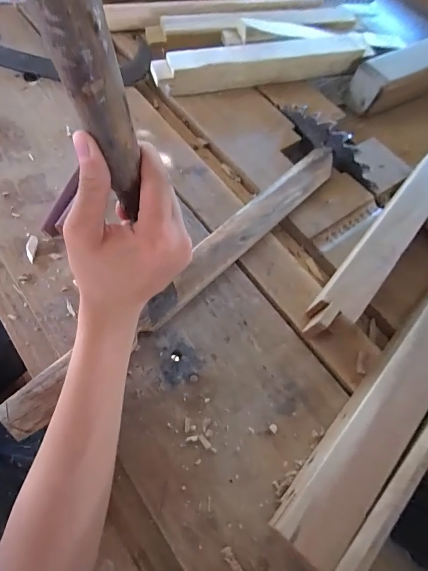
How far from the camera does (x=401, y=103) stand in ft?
1.951

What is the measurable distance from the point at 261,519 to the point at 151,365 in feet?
0.494

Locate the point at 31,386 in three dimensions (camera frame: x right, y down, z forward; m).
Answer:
(-0.156, 0.086, 0.262)

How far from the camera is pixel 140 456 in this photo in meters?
0.269

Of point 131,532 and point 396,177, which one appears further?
point 396,177

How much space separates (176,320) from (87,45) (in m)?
0.226

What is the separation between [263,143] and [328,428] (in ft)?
1.137

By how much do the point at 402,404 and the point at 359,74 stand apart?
0.455 meters

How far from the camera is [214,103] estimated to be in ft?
1.603

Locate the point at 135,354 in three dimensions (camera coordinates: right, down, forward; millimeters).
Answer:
(-78, 66, 310)

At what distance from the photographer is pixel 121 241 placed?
0.212 m

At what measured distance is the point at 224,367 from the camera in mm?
325

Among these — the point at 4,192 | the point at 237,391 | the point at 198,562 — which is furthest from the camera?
the point at 4,192

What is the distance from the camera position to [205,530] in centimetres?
26.1

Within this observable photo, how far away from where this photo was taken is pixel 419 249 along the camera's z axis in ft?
1.351

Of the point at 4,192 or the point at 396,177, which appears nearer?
the point at 4,192

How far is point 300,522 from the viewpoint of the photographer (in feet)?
0.832

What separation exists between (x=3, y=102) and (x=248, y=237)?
362mm

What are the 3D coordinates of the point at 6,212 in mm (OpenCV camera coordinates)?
(-231, -79, 346)

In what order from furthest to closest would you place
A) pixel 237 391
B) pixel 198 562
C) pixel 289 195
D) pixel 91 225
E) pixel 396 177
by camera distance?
pixel 396 177 > pixel 289 195 > pixel 237 391 > pixel 198 562 > pixel 91 225

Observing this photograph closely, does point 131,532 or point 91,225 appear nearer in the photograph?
point 91,225

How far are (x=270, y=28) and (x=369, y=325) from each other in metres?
0.425

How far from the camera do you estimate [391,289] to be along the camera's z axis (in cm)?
40.4
